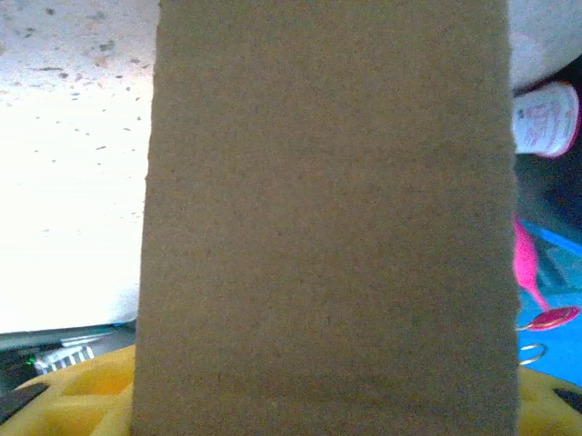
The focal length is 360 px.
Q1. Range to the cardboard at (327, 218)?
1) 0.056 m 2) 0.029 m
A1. 1

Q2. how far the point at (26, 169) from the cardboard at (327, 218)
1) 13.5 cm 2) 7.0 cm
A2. 1

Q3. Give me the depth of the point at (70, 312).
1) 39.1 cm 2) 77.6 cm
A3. 1

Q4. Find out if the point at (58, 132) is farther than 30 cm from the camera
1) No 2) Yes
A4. 1

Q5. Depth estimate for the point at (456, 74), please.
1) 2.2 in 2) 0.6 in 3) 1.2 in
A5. 1

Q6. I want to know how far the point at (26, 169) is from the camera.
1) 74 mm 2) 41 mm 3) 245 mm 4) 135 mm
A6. 4

